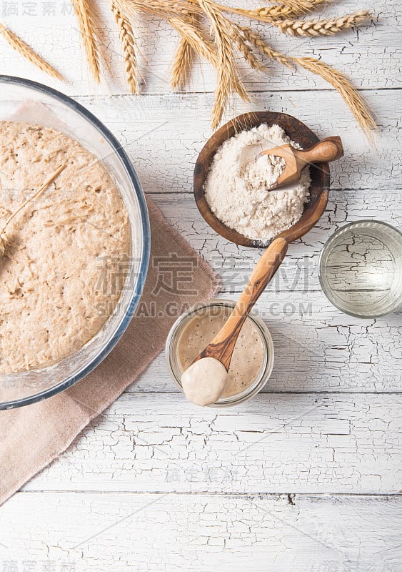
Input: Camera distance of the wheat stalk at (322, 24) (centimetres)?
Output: 59.8 centimetres
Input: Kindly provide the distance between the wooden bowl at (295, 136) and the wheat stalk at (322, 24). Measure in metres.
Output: 0.103 metres
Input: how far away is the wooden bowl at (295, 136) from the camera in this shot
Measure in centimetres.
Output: 58.5 centimetres
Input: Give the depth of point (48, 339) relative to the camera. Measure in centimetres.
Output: 55.2 centimetres
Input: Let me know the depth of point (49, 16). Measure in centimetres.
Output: 60.8 centimetres
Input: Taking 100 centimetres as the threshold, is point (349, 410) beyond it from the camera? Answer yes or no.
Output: no
